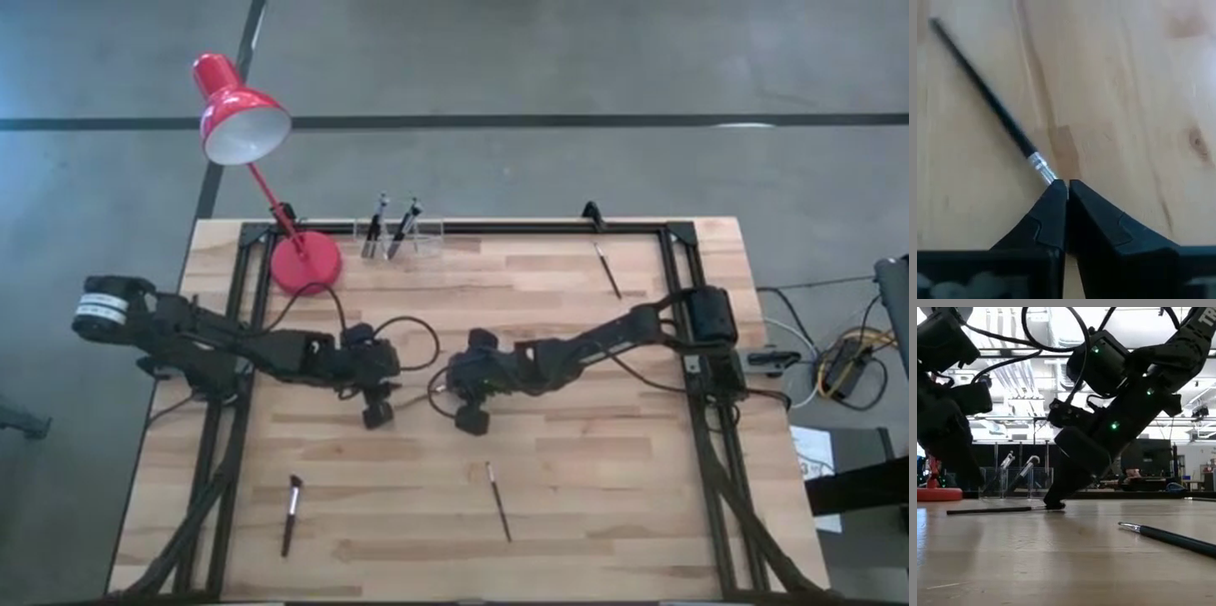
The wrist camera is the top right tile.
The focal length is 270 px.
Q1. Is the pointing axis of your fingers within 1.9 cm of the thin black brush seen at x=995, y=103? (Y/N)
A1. N

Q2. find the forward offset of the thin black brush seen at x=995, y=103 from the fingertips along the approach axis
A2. Looks like 4.0 cm.

